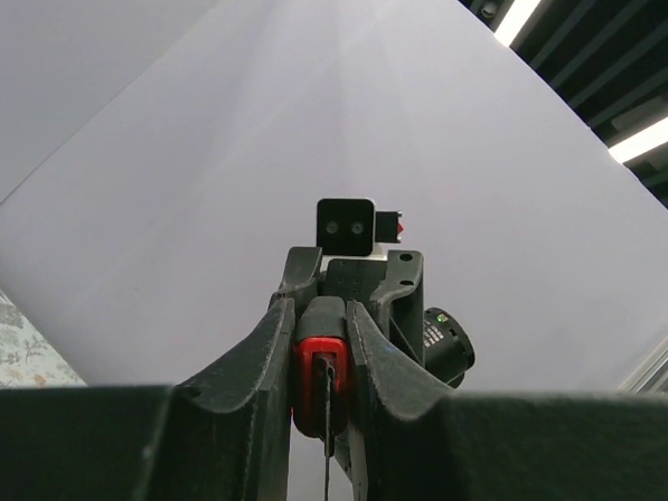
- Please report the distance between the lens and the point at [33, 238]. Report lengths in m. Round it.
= 0.79
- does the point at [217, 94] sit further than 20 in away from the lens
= yes
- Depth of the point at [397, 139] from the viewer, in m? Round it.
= 0.82
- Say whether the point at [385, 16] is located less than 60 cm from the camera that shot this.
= no
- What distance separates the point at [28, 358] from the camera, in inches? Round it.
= 25
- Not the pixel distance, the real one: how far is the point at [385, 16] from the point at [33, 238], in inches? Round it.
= 31
